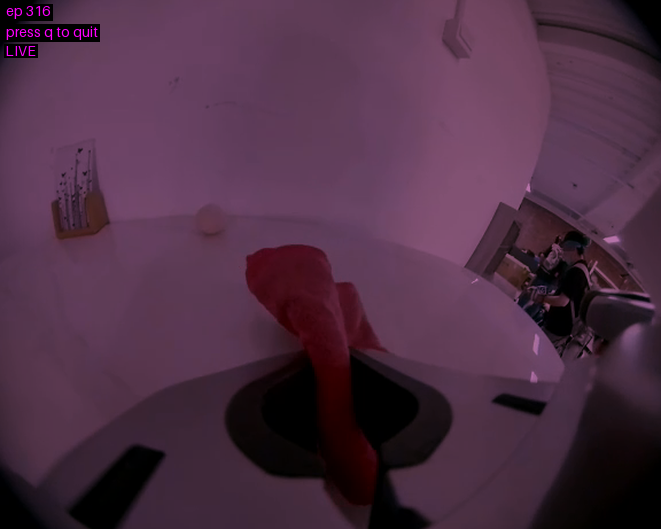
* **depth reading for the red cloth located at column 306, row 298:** 9.7 centimetres
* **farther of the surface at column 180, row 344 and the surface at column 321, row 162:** the surface at column 321, row 162
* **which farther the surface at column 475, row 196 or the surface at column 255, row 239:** the surface at column 475, row 196
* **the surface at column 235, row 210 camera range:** 27.3 centimetres
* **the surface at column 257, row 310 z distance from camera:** 15.1 centimetres
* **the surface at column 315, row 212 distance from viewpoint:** 34.4 centimetres
